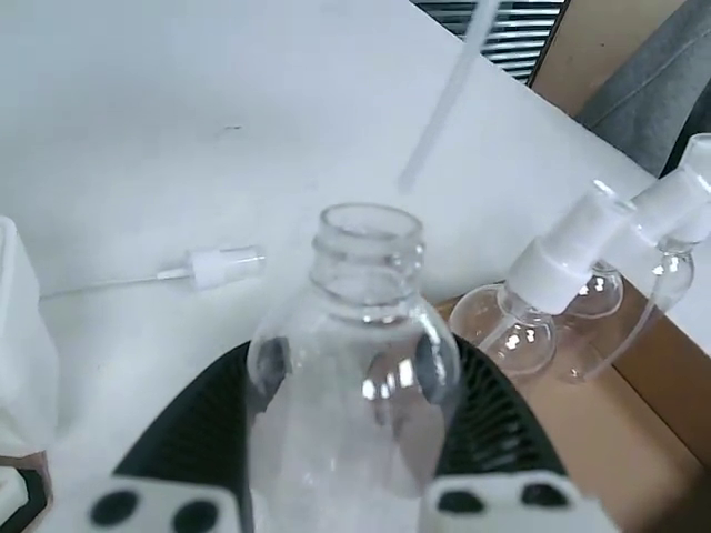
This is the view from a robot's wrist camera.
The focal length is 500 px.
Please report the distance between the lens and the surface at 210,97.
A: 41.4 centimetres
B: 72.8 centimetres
A
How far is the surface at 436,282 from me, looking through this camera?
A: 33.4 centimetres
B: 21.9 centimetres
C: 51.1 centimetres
A
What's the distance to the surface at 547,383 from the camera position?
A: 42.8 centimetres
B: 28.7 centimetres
B
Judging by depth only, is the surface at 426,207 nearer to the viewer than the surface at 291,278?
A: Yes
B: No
B
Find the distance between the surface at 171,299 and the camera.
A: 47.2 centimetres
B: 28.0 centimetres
B
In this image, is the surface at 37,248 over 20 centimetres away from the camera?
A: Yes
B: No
A
